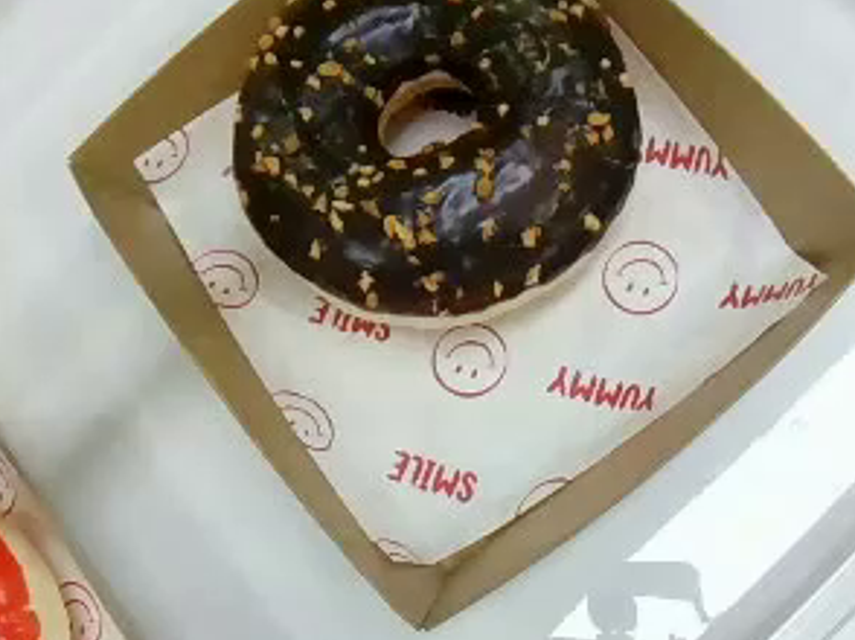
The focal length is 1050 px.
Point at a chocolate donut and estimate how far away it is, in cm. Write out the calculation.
Position in the image: (469, 225)
Edge pixels: (237, 132), (638, 132)
Span in pixels = 638 − 237 = 401 px
Physical span ≈ 9.0 cm
Distance = focal length × physical span / span in pixels = 1050 × 9.0 / 401 = 23.6 cm
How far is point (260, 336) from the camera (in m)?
0.252
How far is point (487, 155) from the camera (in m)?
0.217
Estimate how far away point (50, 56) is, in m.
0.285
